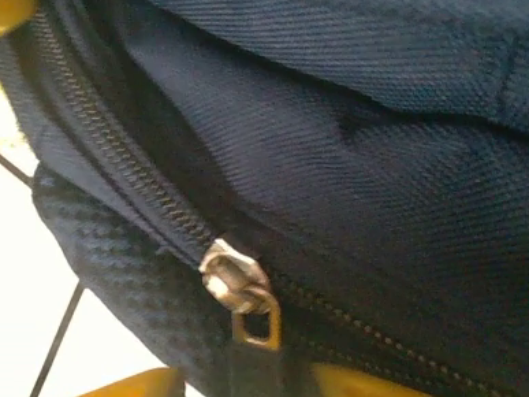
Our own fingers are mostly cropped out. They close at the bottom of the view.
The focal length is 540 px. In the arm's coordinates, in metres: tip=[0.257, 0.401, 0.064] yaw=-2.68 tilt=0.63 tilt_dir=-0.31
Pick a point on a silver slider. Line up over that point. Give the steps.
Silver slider: pixel (235, 273)
Going straight down, the gripper lands at: (243, 394)
Error right in the image ≈ 0.002 m
Error up in the image ≈ 0.021 m
Image right, in the arm's axes = (cos(yaw), sin(yaw)) = (cos(-2.68), sin(-2.68)) = (-0.895, -0.445)
Image up, in the arm's axes = (-sin(yaw), cos(yaw)) = (0.445, -0.895)
Move = error right × image right + error up × image up = 0.002 × (-0.895, -0.445) + 0.021 × (0.445, -0.895) = (0.008, -0.020) m
New position = tip + move = (0.257, 0.401) + (0.008, -0.020) = (0.265, 0.381) m
Distance to move = √(0.008² + (-0.020)²) = 0.022 m
Already lined up (within 0.02 m)? 0.022 ≥ 0.02, so no
